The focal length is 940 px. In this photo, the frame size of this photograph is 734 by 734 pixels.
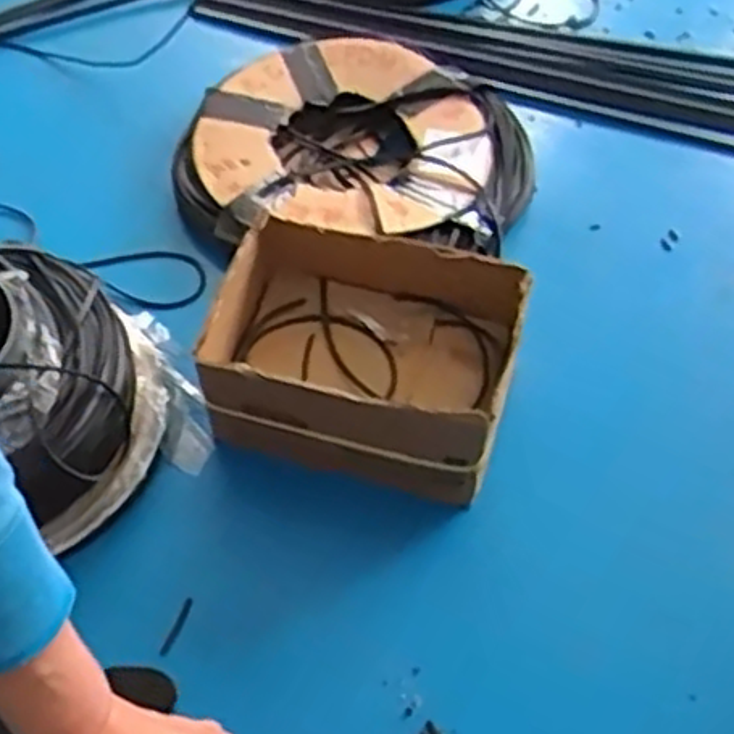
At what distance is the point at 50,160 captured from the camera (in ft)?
5.666

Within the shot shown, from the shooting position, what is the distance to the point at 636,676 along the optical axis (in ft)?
3.709

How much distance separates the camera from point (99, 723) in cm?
41.8

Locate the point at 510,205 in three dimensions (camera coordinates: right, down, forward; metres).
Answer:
(0.227, -0.254, 1.495)

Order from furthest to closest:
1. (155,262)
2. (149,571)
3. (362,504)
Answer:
(155,262)
(362,504)
(149,571)

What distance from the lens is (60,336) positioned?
3.891 ft

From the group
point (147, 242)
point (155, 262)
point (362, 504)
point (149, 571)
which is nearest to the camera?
point (149, 571)

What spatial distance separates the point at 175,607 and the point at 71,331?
0.366m

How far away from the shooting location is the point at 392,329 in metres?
1.303

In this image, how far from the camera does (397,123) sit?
1.548 metres

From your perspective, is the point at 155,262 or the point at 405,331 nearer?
the point at 405,331

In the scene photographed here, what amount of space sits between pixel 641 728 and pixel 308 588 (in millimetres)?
436

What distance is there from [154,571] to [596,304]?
802mm

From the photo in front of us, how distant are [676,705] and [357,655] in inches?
15.39

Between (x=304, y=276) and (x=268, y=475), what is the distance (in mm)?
281

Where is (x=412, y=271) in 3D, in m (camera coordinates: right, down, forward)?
(0.061, -0.128, 1.282)

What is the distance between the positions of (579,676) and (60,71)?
4.350ft

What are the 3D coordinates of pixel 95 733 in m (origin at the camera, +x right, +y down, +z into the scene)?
(-0.121, 0.163, 0.415)

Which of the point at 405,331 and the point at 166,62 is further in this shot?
the point at 166,62

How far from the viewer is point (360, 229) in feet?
4.284

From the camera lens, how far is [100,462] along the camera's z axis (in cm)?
112.5

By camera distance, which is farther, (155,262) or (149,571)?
(155,262)

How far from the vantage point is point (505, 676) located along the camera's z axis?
1.115 m
